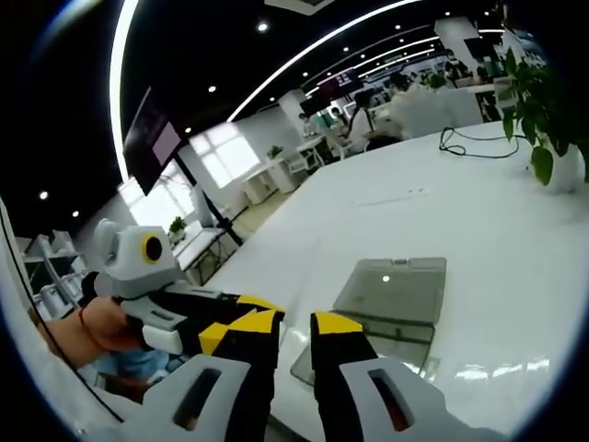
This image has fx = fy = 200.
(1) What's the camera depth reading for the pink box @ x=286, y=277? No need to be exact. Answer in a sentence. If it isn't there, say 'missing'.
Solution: missing
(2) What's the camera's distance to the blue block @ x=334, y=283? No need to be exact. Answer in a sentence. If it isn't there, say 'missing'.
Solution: missing
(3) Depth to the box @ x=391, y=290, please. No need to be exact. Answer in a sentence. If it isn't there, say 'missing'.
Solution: It's roughly 26 cm from the lens.
